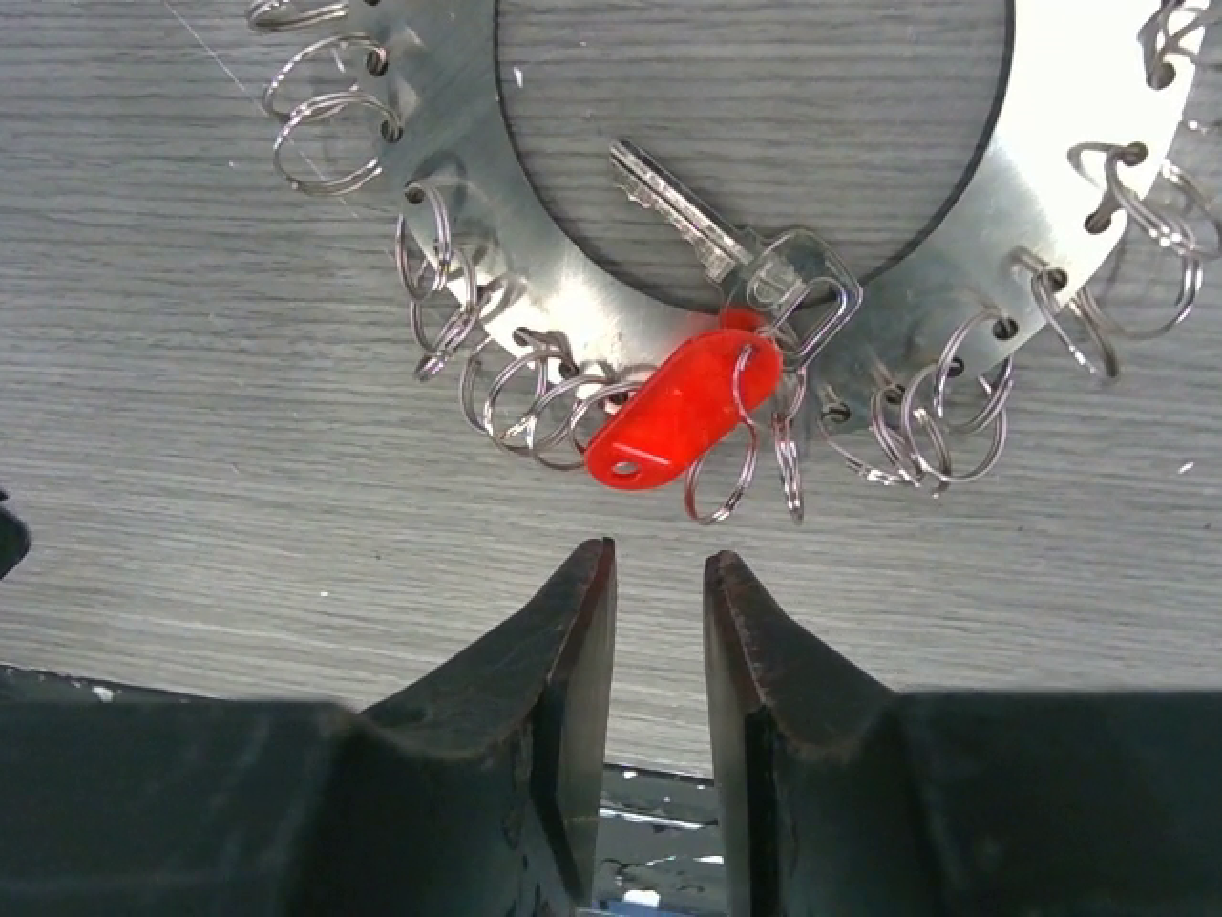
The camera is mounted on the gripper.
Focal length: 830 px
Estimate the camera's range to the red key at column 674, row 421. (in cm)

Its depth is about 16 cm.

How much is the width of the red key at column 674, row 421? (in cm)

About 2 cm across.

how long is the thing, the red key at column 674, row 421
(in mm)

44 mm.

